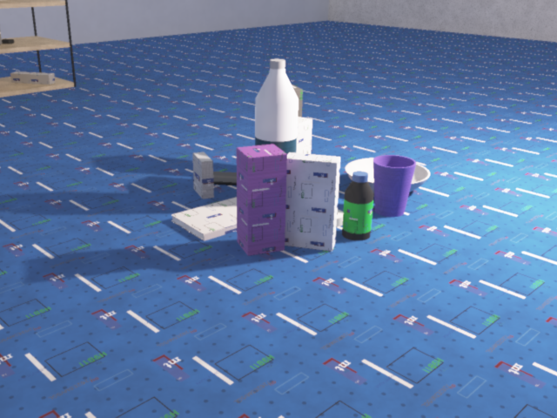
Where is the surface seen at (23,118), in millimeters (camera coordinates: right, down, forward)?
(-846, -300, 2018)

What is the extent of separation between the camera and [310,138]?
1371 millimetres

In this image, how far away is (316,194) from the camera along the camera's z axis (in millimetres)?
1105

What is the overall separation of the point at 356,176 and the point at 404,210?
20.5cm

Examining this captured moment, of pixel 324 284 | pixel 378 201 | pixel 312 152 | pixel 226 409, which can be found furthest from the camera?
pixel 312 152

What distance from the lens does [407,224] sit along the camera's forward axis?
126.4 cm

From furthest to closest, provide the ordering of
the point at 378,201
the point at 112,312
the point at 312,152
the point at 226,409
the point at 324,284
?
the point at 312,152 → the point at 378,201 → the point at 324,284 → the point at 112,312 → the point at 226,409

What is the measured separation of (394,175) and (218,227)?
37.1 cm

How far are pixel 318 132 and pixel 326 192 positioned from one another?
33.07 inches

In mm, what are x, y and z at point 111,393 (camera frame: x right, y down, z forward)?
(-206, 228, 755)

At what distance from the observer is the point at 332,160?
1085 millimetres

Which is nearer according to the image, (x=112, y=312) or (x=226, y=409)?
(x=226, y=409)

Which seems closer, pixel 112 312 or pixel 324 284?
pixel 112 312

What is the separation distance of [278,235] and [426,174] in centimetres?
48.3

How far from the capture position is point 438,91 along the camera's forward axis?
2.547 metres

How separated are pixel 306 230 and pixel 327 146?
2.228 ft

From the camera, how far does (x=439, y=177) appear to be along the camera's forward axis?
154.0 centimetres

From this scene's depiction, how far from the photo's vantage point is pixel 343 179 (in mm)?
1509

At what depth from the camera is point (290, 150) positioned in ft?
4.164

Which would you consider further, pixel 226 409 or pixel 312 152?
pixel 312 152

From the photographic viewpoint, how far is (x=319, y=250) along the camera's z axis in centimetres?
114.2

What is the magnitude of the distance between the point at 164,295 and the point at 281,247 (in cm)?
25.3

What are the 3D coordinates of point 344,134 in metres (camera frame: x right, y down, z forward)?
(0.202, -0.228, 1.898)
